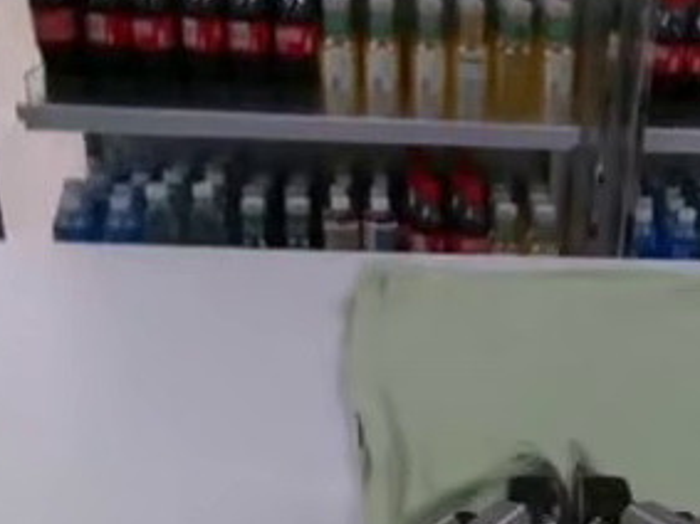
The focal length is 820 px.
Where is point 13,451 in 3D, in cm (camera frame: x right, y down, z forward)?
(-15.0, 8.7, 40.7)

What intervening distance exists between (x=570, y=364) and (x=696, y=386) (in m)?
0.07

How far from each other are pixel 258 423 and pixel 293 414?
1.9 cm

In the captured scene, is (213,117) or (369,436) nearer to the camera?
(369,436)

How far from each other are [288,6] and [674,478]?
45.10 inches

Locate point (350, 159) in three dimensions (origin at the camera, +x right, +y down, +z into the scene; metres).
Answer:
(0.007, -0.201, 1.648)

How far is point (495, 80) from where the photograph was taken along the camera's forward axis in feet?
4.52

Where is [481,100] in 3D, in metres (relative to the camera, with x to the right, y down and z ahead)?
(0.224, -0.273, 1.375)

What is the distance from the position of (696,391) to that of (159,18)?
114.5cm

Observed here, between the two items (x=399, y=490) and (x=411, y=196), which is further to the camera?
(x=411, y=196)

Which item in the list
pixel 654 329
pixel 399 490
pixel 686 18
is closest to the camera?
pixel 399 490

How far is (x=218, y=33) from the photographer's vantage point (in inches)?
53.80

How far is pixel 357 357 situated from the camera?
0.46m

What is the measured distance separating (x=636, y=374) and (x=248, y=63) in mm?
1065

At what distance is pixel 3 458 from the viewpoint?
0.40 metres

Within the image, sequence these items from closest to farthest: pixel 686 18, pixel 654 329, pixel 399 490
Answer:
pixel 399 490
pixel 654 329
pixel 686 18

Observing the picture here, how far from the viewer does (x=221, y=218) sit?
1478 mm

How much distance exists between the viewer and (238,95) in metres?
1.41

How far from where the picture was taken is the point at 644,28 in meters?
1.19

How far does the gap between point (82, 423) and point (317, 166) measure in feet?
4.14

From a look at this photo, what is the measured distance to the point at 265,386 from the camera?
45.1cm

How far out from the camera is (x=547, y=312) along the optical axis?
52.5 centimetres

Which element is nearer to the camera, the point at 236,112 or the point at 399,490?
the point at 399,490
